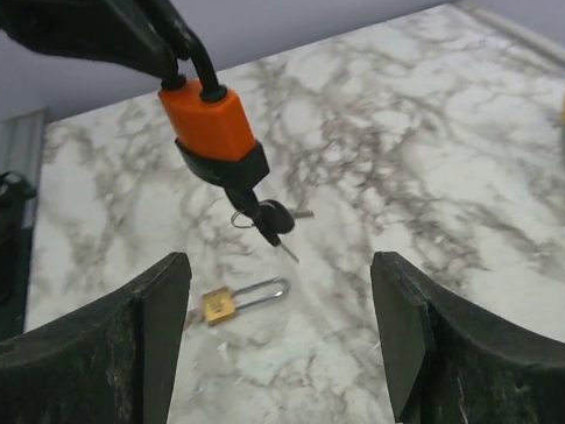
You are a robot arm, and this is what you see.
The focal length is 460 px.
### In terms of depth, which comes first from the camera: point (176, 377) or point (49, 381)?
It looks like point (49, 381) is nearer.

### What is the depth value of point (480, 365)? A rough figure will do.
The camera is 6 centimetres from point (480, 365).

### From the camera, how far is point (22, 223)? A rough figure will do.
Maybe 55 centimetres.

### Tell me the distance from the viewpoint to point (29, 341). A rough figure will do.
The depth is 8 centimetres.

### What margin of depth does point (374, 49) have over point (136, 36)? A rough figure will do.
Depth difference is 54 centimetres.

